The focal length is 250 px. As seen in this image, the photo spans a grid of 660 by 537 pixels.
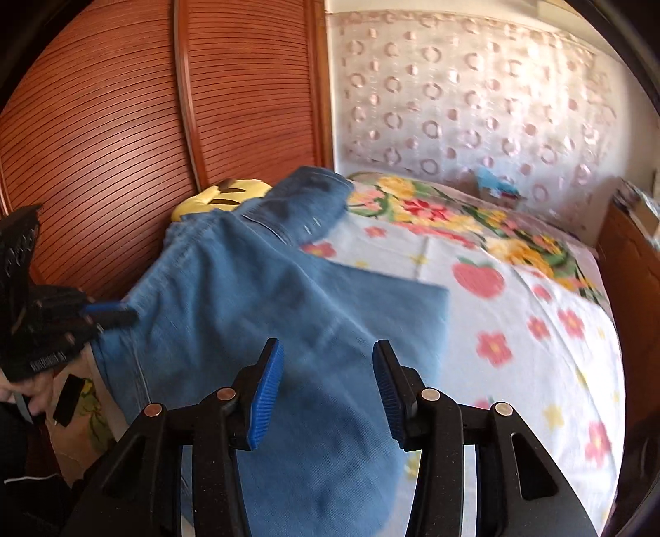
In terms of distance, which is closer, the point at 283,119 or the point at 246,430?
the point at 246,430

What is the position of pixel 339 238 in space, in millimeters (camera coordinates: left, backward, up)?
(-15, -353, 61)

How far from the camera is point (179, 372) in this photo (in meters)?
0.159

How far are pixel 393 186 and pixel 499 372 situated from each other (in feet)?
4.092

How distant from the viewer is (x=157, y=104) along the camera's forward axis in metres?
0.493

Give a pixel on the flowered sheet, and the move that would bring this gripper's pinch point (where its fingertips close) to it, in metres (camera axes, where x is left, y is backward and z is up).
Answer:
(515,330), offset (-0.204, -0.090, -0.017)

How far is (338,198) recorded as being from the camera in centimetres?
36.1

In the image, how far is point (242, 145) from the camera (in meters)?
0.811

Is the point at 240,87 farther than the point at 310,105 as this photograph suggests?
No

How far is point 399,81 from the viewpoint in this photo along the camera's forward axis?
4.756 ft

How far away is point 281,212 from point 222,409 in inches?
12.00

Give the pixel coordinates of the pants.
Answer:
[247, 289]

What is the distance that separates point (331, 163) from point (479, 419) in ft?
4.782

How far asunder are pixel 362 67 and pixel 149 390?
231.3 cm

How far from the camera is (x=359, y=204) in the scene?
3.721 feet

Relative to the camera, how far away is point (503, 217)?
1050 millimetres

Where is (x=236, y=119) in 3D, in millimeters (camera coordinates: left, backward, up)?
(333, -740, 586)

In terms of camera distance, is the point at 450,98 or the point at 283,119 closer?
the point at 283,119

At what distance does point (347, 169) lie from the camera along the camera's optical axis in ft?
7.356
